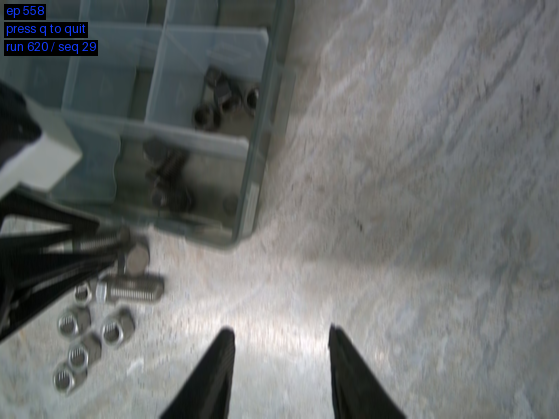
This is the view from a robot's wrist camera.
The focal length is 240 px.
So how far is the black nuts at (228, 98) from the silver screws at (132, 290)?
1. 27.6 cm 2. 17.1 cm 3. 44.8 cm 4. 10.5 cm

2

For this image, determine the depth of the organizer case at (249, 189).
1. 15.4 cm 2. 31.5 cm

1

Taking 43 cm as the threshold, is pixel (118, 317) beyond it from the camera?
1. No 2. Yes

1

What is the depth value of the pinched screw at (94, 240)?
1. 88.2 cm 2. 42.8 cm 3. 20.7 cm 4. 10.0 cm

3

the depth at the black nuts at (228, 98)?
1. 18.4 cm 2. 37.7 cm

1

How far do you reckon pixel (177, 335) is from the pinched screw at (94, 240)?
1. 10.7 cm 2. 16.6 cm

1

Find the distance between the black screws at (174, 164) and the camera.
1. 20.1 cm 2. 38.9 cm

1

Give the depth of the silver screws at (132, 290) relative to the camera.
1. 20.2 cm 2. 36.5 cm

1

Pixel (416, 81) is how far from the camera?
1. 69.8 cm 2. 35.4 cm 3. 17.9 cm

3

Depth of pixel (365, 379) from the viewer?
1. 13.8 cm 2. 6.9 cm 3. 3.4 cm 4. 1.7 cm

2

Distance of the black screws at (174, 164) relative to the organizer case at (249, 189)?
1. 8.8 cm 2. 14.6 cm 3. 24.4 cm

1

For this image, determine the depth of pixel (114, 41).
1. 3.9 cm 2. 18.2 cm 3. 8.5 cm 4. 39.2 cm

2

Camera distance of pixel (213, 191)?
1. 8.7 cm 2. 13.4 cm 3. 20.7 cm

3

